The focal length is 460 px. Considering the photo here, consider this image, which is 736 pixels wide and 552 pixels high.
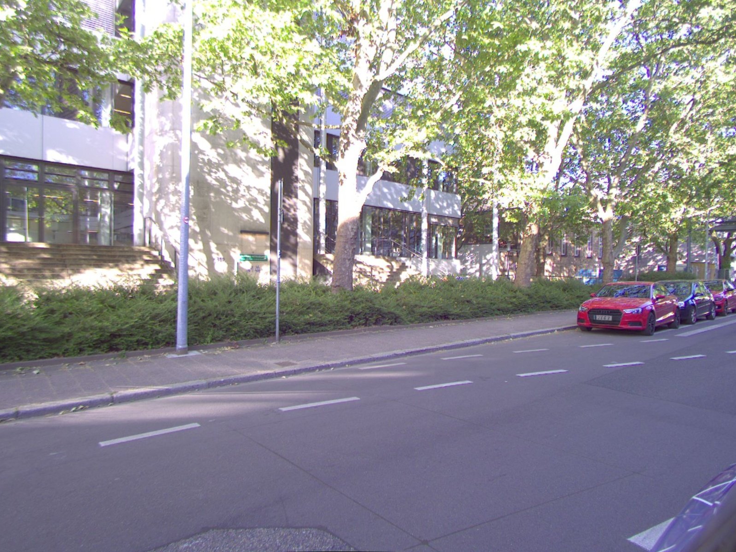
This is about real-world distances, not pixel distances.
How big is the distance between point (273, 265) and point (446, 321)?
27.0 ft

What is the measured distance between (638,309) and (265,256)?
41.6 ft

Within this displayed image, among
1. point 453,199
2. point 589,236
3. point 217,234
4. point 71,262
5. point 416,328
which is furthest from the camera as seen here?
point 589,236

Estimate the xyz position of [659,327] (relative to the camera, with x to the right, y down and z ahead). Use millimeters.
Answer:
(8525, 1456, 13979)

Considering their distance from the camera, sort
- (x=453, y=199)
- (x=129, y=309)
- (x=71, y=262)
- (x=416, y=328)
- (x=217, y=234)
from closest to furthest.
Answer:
1. (x=129, y=309)
2. (x=416, y=328)
3. (x=71, y=262)
4. (x=217, y=234)
5. (x=453, y=199)

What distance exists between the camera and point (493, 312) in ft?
49.6

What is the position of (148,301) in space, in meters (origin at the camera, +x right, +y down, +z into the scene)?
(-4.16, 0.47, 8.41)

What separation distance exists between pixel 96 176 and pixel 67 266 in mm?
6998

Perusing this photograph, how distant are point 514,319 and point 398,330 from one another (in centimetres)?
506

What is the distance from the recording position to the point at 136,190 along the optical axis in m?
15.7

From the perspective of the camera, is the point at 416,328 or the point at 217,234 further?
the point at 217,234

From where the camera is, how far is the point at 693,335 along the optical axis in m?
12.1

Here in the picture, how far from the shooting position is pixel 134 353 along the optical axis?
7.44 metres

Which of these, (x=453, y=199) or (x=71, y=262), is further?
(x=453, y=199)

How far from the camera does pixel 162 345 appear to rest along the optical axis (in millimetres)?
7776

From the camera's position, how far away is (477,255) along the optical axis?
44696 mm

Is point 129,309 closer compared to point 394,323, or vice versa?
point 129,309

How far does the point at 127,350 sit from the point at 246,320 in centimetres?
232

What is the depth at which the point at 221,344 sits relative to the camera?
851cm

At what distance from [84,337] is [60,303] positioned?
107cm

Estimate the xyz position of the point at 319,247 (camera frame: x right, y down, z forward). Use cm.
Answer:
(-229, -130, 2116)

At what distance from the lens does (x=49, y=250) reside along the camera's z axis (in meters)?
13.5

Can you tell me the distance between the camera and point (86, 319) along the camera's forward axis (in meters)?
7.30
